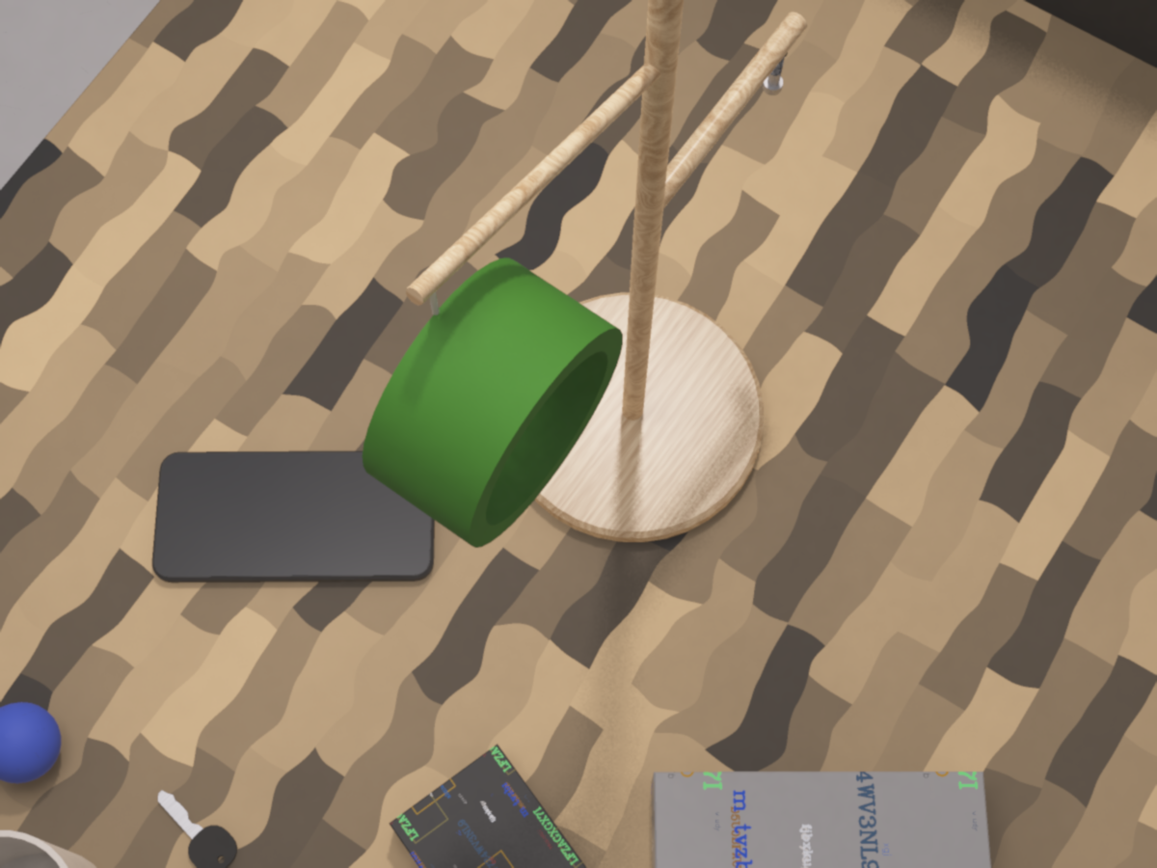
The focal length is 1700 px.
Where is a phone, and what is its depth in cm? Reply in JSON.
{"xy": [284, 520], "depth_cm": 97.0}
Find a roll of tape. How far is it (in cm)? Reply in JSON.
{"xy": [491, 400], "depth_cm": 57.8}
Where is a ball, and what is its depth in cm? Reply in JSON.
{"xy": [27, 742], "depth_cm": 89.5}
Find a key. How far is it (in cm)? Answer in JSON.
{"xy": [203, 838], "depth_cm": 91.4}
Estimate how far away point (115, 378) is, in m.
1.009
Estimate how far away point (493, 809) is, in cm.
89.5
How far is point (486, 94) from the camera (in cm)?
107.6
